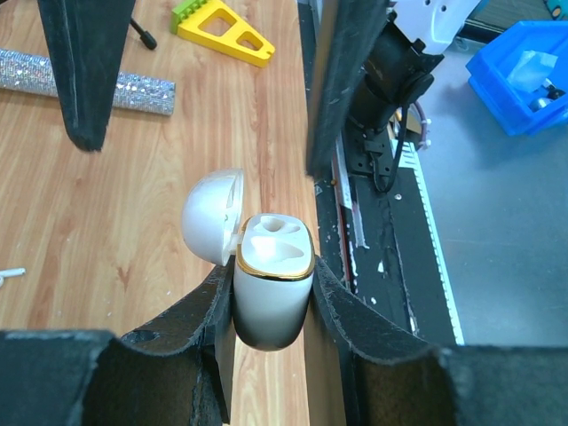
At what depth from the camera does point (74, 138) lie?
10.5 centimetres

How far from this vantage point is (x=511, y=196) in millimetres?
585

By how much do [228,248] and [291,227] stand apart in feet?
0.068

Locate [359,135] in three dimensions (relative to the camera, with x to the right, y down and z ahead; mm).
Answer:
(104, -107, 531)

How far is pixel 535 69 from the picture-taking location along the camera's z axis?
683 mm

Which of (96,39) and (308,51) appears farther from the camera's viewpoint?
(308,51)

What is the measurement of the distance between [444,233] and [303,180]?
0.199 meters

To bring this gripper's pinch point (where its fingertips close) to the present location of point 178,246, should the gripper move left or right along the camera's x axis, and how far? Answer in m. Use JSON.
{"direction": "left", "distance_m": 0.102}

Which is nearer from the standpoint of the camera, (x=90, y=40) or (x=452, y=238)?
(x=90, y=40)

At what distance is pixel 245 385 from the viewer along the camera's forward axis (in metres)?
0.345

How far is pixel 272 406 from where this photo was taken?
1.128 feet

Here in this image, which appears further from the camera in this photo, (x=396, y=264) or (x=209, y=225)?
(x=396, y=264)

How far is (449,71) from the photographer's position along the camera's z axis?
69.7cm

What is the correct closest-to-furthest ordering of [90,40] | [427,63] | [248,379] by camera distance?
[90,40], [248,379], [427,63]

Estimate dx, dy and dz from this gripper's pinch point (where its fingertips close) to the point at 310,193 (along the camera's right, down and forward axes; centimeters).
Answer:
(3.6, -4.3, 32.1)

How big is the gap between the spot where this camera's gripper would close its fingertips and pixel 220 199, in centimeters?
4.4

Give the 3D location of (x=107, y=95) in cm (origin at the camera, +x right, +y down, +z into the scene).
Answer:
(-5.4, -3.6, 11.7)

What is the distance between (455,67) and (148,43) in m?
0.539

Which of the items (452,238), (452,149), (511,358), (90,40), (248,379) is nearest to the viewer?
(511,358)

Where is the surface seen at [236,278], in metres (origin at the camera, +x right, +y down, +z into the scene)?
(-0.013, 0.018, 0.103)

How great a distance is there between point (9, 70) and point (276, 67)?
1.081 ft

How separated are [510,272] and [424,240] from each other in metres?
0.132

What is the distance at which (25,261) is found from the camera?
335 millimetres

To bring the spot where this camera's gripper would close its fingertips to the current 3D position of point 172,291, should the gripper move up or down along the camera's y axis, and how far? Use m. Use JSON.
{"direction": "down", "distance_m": 0.056}

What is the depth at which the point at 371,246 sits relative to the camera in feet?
1.515

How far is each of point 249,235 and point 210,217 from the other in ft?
0.043

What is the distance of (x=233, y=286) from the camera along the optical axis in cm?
11.0
